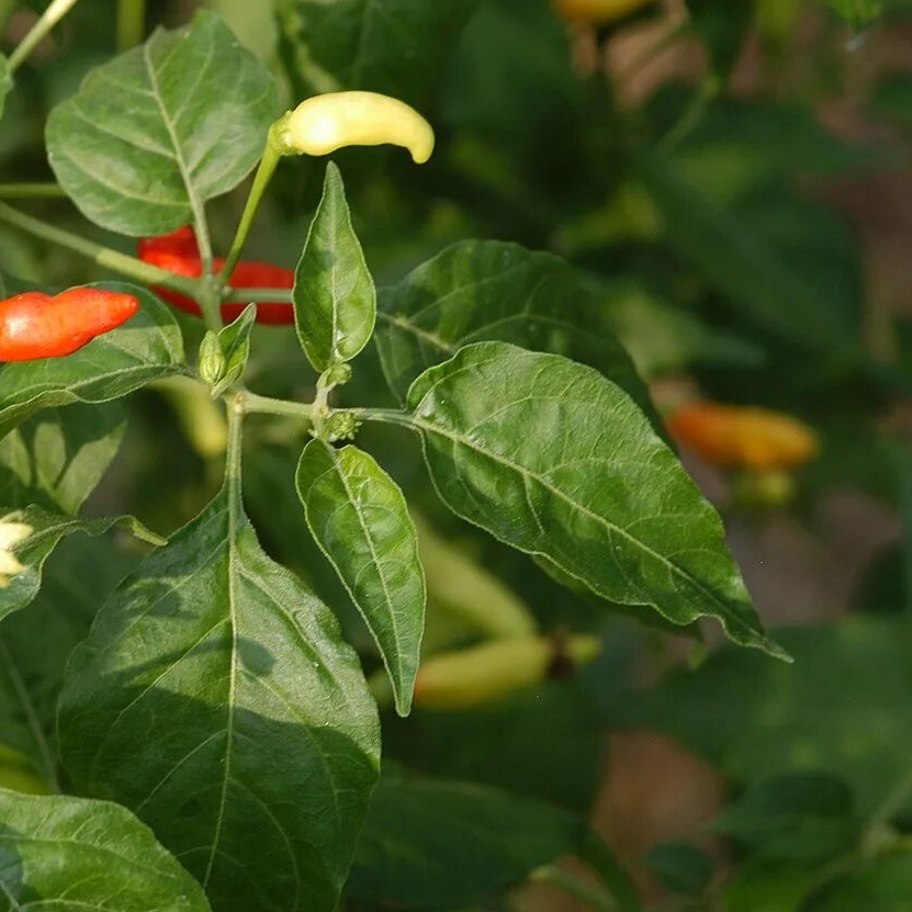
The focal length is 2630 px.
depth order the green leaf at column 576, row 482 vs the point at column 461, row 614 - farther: the point at column 461, row 614
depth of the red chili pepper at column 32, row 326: 13.1 inches
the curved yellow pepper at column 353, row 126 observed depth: 13.7 inches
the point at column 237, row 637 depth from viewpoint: 13.4 inches
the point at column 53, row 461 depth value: 14.7 inches
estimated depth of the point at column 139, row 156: 14.6 inches
